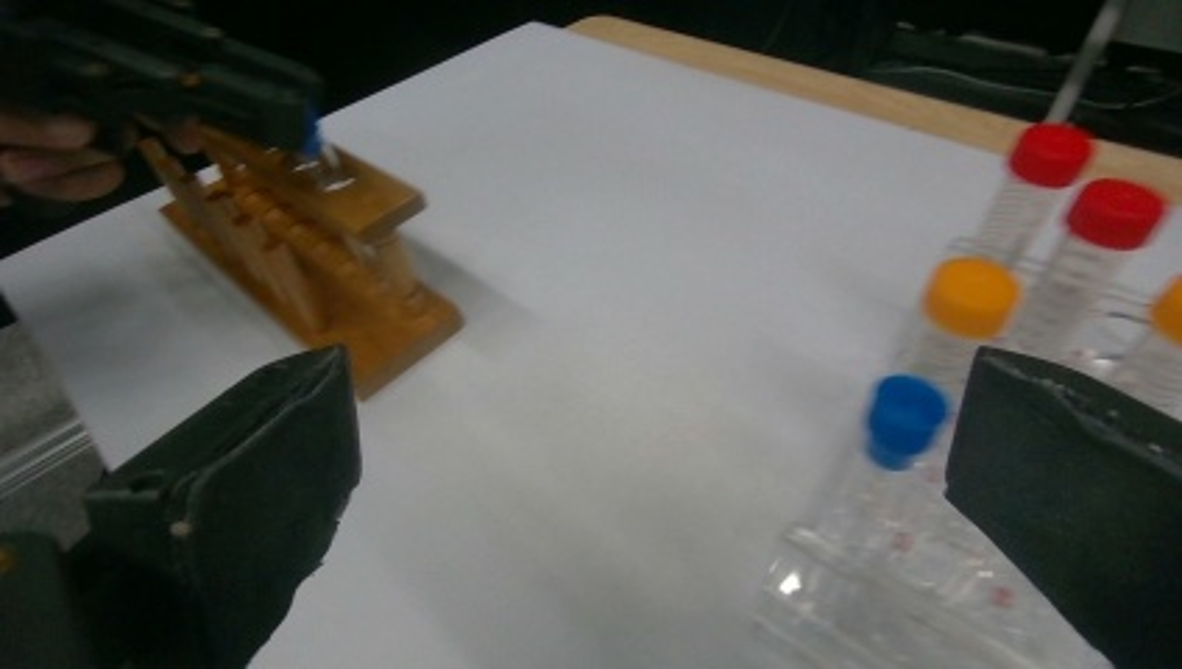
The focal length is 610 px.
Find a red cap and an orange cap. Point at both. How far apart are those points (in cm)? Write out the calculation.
Red cap: pixel (1119, 210), depth ≈ 16.2 cm
Orange cap: pixel (974, 288), depth ≈ 15.3 cm
Offset in the image plane ≈ 5.0 cm
Depth offset = 16.2 − 15.3 = 0.9 cm
Total distance = √(offset in the image plane² + depth offset²) = √(5.0² + 0.9²) = 5.1 cm
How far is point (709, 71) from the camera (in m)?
0.562
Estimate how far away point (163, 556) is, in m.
0.053
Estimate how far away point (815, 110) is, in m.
0.464
